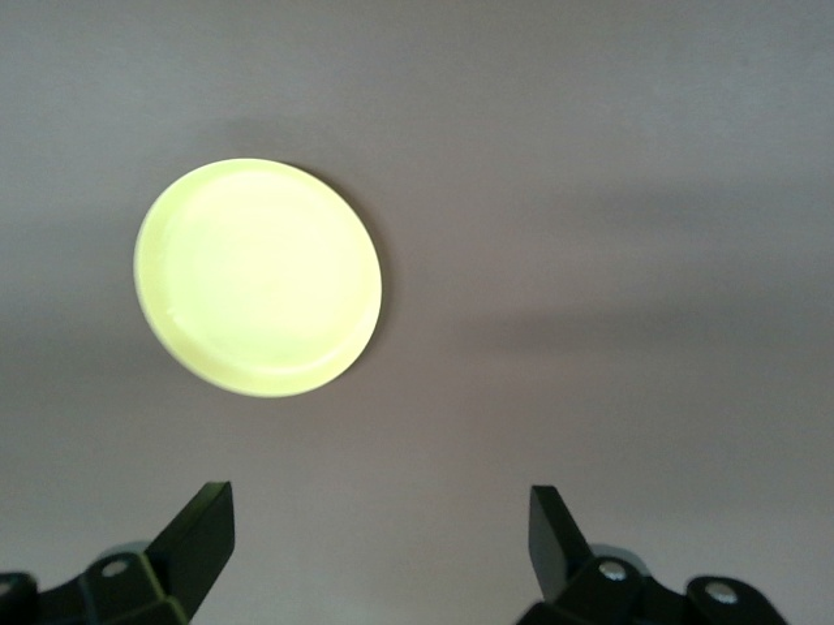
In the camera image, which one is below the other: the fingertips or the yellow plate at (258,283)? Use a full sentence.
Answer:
The fingertips appear below the yellow plate at (258,283) in the camera image.
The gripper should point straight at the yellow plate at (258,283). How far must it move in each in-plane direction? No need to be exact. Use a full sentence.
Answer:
The end effector points straight at the yellow plate after shifting 0.11 metres to the left and 0.06 metres up.
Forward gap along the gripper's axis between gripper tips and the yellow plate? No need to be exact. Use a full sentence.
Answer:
Measured along the approach axis, the fingertips are short of the yellow plate by 0.24 metres.
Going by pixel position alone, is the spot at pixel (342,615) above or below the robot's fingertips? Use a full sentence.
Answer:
In the shot, the spot at pixel (342,615) is below the robot's fingertips.
